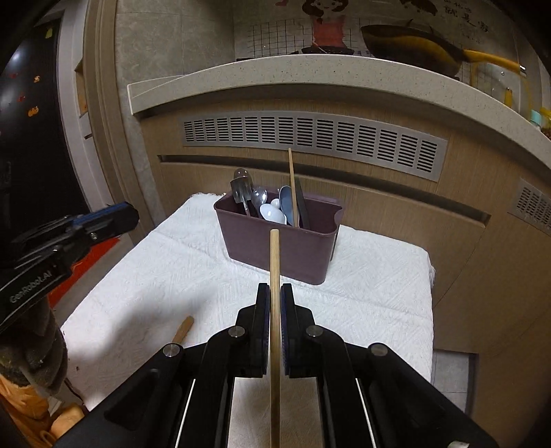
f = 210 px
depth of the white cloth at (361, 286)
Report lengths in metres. 0.301
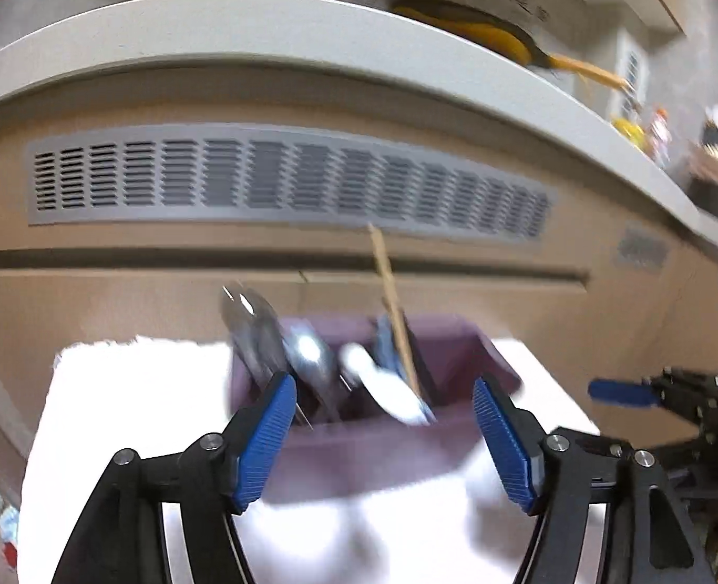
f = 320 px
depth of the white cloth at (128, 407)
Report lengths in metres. 0.219
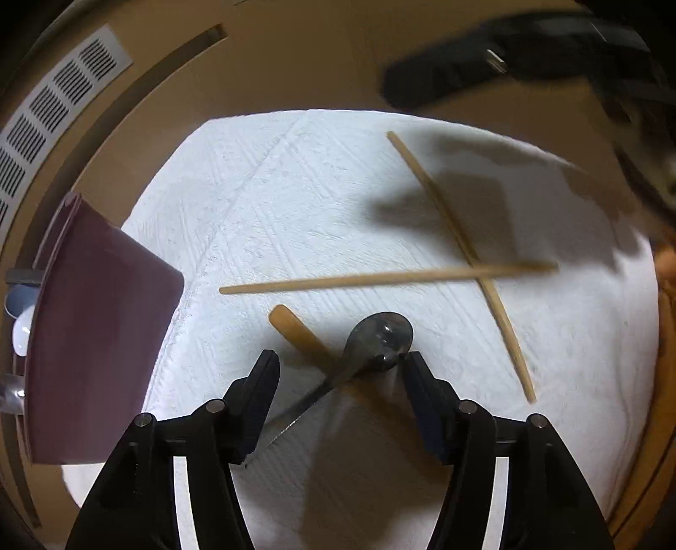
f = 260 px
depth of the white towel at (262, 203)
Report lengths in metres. 0.174
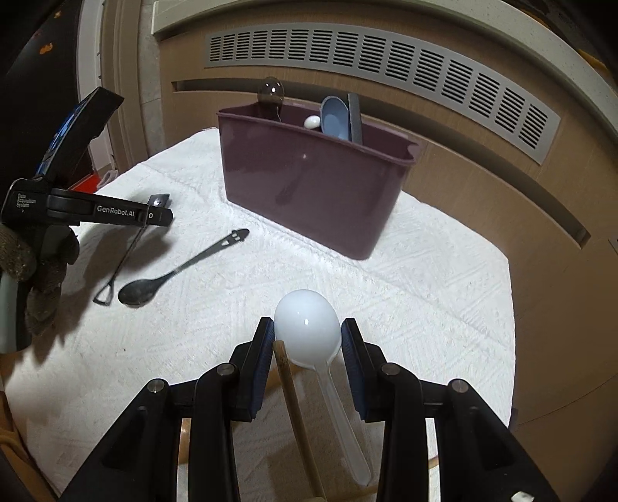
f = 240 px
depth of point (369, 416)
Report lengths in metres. 0.063
